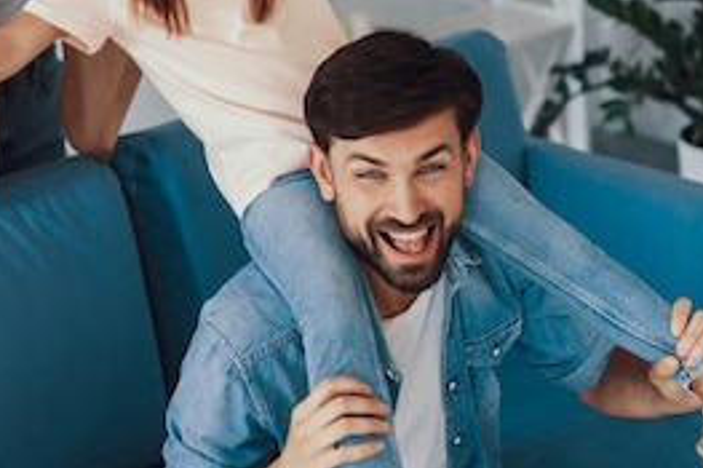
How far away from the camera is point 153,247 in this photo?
295 cm

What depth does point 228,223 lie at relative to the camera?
2929 mm

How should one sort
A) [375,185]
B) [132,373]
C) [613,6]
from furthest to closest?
[613,6]
[132,373]
[375,185]

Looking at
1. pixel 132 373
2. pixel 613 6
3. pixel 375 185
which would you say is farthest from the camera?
pixel 613 6

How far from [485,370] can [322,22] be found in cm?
52

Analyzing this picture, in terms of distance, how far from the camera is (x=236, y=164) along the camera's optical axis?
2.64 metres

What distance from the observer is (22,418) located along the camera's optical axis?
108 inches

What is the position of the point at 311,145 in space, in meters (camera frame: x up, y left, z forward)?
(0.11, 0.05, 2.58)

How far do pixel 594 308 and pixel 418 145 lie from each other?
35 cm

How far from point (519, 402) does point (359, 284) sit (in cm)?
75

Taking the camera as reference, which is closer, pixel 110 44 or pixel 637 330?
pixel 637 330

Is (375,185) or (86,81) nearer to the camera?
(375,185)

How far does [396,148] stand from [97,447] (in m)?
0.73

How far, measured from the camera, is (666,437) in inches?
114

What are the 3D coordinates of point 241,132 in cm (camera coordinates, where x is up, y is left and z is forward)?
(13, 14, 264)

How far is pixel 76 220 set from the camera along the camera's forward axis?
283 cm

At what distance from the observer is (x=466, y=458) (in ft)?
8.34

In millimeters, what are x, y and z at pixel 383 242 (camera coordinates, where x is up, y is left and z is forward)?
(-9, -36, 2391)

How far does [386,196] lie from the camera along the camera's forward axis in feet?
7.73

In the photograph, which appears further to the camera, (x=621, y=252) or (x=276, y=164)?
(x=621, y=252)

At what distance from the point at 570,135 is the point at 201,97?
7.98 ft

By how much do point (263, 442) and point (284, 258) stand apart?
8.3 inches

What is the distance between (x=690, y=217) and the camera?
3101 mm
